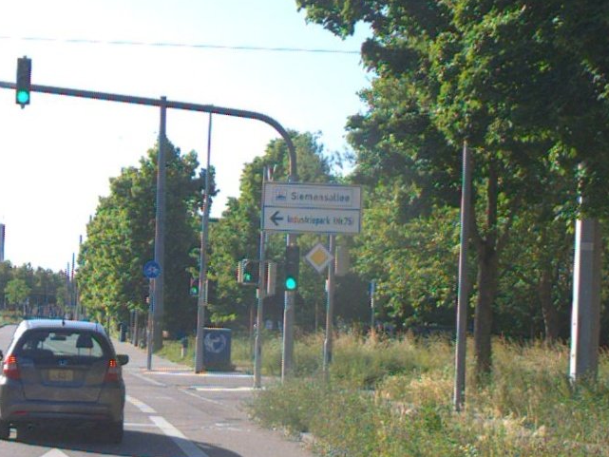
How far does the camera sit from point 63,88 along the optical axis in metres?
28.2

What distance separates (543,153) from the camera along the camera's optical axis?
76.9 feet

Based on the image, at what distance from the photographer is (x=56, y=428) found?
18.9m

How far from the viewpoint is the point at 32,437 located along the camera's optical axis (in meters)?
18.6

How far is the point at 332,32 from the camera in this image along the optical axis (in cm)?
3132

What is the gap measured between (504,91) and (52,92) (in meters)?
10.3

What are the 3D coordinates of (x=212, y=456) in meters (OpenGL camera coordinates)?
(-1.09, -2.60, -18.30)

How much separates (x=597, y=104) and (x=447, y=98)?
471cm

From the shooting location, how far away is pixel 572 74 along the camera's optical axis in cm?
2111

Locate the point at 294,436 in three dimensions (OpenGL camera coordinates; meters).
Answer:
(-0.15, -2.86, -22.22)

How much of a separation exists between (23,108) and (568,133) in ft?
36.2

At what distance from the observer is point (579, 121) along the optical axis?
792 inches

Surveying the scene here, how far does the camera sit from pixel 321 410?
73.7 feet

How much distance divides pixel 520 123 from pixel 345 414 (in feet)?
14.8

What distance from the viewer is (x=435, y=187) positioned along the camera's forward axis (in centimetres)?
2948

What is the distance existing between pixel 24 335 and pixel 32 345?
1581 millimetres

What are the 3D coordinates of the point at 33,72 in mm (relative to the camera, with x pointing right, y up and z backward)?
(-4920, 2718, -27776)
